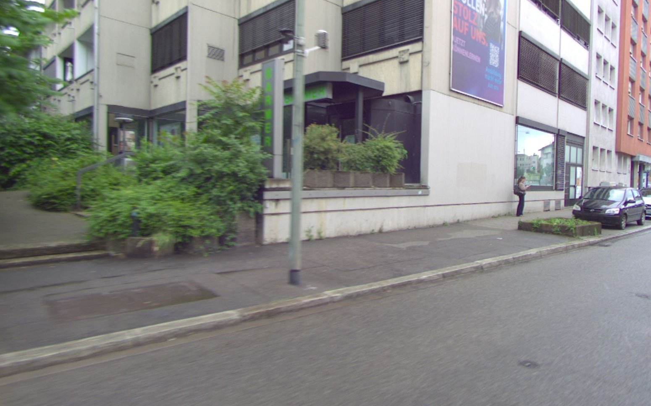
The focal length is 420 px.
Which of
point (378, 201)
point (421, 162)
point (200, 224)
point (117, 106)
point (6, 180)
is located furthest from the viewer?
point (117, 106)

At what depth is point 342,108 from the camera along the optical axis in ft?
43.8

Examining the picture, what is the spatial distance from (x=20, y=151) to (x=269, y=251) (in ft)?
40.1

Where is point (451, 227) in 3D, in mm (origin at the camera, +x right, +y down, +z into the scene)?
(3803, 721, 12408)

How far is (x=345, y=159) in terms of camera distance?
428 inches

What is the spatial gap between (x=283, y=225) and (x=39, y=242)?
4253mm

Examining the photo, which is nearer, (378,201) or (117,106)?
(378,201)

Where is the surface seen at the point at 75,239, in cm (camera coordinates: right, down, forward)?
(-412, 57, 712)

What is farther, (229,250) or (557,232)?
(557,232)

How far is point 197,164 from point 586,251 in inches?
355

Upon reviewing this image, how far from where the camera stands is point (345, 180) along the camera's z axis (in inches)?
404

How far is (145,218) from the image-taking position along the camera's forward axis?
7.31 m

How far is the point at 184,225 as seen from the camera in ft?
24.5

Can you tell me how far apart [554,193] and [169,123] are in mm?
18248

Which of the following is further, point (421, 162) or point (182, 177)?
point (421, 162)

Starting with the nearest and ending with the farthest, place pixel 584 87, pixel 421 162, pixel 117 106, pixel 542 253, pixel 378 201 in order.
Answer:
pixel 542 253 → pixel 378 201 → pixel 421 162 → pixel 117 106 → pixel 584 87

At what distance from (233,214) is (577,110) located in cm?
2137

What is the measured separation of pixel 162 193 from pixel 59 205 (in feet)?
15.3

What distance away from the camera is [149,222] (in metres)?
7.27

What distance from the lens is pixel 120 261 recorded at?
269 inches

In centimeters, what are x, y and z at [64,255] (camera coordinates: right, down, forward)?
(-409, 79, 678)

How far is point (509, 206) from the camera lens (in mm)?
16731

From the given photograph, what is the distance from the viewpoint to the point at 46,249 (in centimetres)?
684
